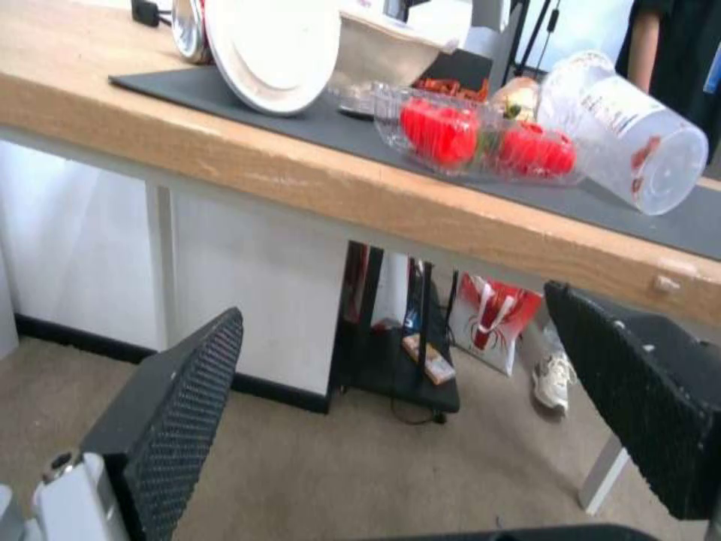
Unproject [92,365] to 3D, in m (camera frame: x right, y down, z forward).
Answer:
(-0.753, 0.181, 1.005)

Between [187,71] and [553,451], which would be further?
[553,451]

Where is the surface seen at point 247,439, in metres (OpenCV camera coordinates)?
(-0.300, 0.313, 0.948)

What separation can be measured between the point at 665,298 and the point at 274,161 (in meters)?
0.22

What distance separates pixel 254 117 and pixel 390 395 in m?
0.96

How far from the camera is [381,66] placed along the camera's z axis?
0.36 metres

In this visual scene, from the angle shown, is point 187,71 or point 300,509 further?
point 300,509

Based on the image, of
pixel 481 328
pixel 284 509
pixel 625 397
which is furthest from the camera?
pixel 481 328

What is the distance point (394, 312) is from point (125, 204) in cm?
78.7

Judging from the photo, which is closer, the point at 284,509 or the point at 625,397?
the point at 625,397

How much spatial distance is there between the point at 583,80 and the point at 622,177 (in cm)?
9.1

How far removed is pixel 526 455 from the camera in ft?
3.74

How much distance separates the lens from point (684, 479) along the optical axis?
0.07 meters

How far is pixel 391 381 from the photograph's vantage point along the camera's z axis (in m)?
1.12

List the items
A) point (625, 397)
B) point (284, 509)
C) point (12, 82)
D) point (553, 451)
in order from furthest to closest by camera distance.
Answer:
point (553, 451), point (284, 509), point (12, 82), point (625, 397)

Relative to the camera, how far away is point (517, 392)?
135.9cm

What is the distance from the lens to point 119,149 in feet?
0.64

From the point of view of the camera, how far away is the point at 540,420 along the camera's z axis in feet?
4.19

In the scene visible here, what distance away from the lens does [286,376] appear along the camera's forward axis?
1.04m

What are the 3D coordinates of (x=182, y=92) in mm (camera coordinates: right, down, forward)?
(-119, -91, 237)

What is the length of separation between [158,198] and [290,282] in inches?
12.90

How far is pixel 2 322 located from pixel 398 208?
3.993ft

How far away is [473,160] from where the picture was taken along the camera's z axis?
0.716ft
